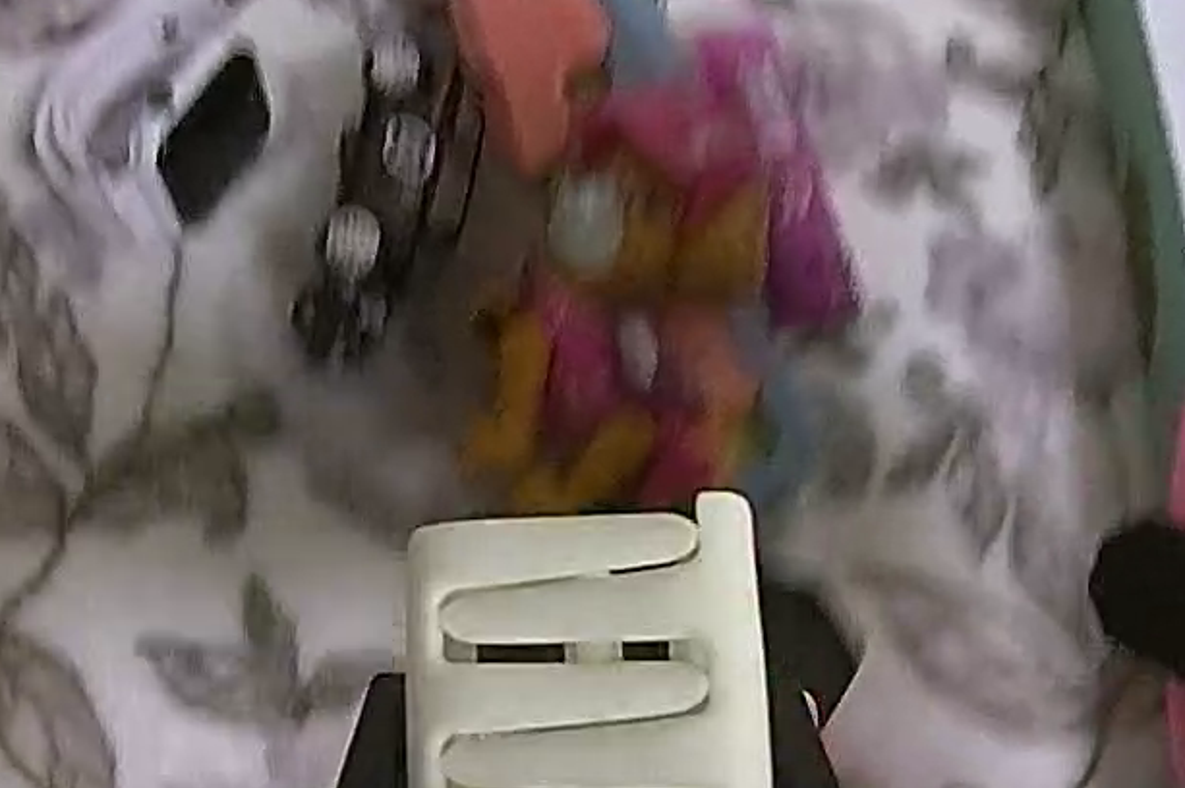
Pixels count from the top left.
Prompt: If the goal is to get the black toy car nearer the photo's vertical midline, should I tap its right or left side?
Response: Left

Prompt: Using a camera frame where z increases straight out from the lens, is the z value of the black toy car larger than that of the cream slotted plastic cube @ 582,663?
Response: Yes

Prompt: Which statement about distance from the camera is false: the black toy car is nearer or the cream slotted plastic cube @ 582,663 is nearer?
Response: The black toy car is nearer

